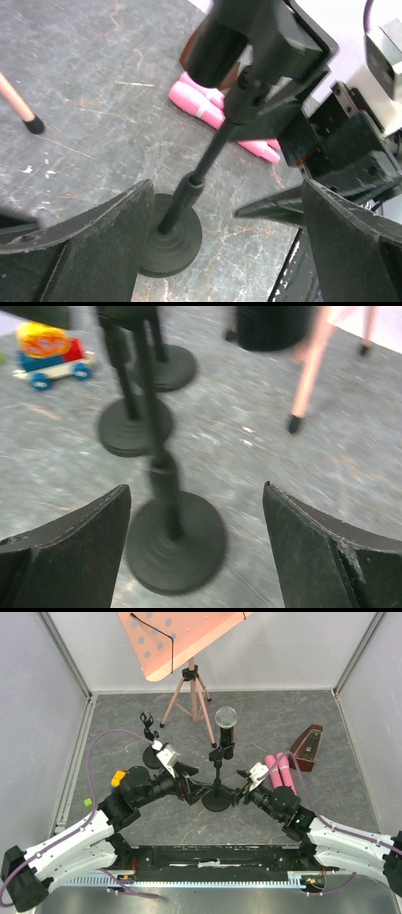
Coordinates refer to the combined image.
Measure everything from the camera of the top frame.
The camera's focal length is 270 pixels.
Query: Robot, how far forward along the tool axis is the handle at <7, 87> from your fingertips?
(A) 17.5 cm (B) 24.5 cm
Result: (A)
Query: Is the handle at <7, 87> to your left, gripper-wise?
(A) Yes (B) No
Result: (A)
